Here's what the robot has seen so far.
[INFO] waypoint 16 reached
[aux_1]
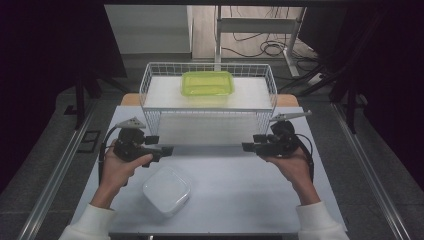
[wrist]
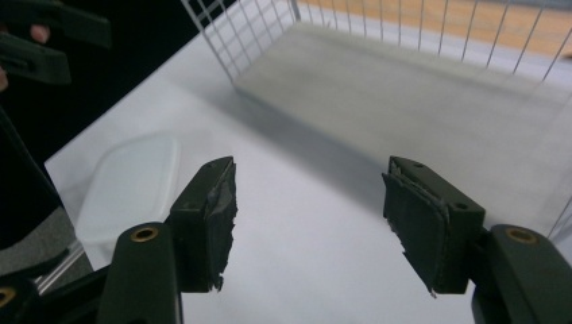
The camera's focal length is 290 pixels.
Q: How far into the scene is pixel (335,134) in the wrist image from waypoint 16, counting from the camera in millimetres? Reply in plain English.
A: It's roughly 327 mm from the lens.
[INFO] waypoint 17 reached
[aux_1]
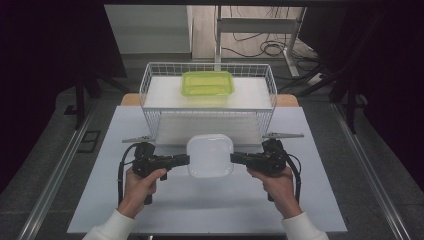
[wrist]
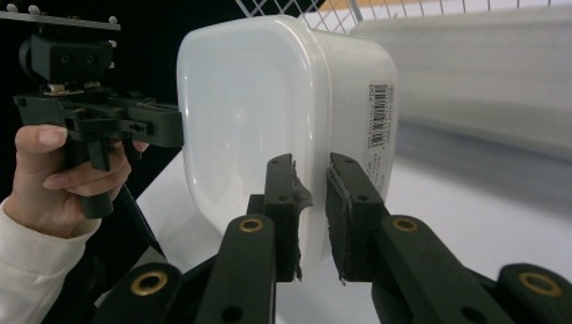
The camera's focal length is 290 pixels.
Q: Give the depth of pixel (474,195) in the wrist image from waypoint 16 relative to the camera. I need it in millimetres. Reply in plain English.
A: Pixel (474,195) in the wrist image from waypoint 16 sits about 244 mm away.
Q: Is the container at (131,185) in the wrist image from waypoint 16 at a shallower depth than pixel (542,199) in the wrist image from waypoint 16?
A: No.
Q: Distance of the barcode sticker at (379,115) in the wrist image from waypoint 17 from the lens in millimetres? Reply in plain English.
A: Around 123 mm.
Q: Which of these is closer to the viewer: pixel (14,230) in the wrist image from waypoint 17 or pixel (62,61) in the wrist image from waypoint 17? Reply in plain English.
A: It looks like pixel (62,61) in the wrist image from waypoint 17 is nearer.
